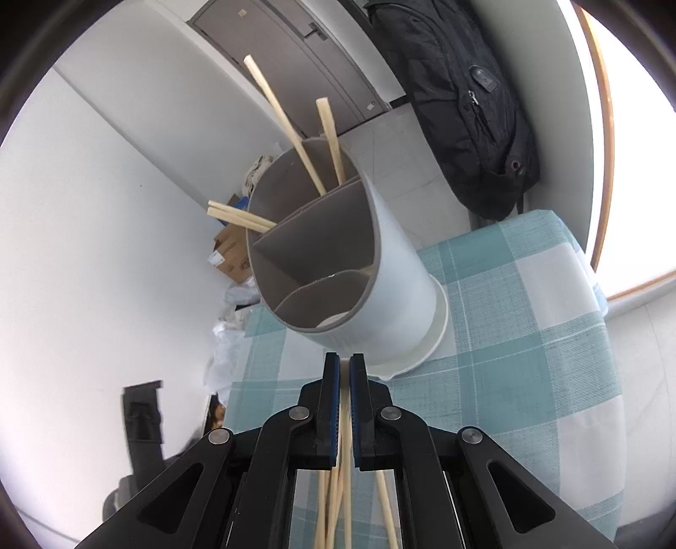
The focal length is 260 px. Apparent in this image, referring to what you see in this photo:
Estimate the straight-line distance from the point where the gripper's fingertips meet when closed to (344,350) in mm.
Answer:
53

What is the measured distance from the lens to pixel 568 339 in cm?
14.2

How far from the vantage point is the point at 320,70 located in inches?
62.92

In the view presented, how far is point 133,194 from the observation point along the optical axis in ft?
2.716

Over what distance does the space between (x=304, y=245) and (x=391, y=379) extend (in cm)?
13.6

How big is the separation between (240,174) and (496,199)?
1.619 meters

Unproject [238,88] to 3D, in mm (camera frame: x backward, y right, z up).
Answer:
(-1605, -938, 1795)

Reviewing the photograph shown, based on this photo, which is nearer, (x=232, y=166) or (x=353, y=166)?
(x=353, y=166)

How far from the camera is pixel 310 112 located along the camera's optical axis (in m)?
1.961

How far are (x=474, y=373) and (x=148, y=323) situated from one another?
1105mm

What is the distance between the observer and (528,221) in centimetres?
21.4

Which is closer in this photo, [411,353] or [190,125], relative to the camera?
[411,353]

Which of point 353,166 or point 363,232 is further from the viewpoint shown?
point 363,232

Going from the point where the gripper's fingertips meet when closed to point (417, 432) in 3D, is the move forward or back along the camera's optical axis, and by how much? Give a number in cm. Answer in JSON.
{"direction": "back", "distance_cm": 6.4}

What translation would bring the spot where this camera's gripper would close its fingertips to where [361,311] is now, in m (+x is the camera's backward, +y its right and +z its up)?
(-0.018, 0.007, 0.026)

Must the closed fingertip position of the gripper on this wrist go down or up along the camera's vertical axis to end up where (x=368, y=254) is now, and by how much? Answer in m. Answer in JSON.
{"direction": "up", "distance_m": 0.065}

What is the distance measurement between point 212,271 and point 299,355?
3.473ft

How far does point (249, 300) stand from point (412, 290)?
1.119 meters

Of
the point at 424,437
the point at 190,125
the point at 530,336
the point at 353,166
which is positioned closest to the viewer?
the point at 424,437

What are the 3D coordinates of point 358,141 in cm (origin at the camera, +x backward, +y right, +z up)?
(-176.5, 9.3, 117.2)

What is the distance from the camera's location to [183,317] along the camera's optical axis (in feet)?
3.194

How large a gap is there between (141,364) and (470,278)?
3.571 ft

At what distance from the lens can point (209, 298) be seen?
1.115 meters

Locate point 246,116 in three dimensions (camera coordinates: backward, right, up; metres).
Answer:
(-1.647, -0.810, 1.438)

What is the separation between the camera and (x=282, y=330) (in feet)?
1.146

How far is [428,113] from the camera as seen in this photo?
0.926 ft

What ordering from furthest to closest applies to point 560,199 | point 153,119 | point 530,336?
point 153,119
point 560,199
point 530,336
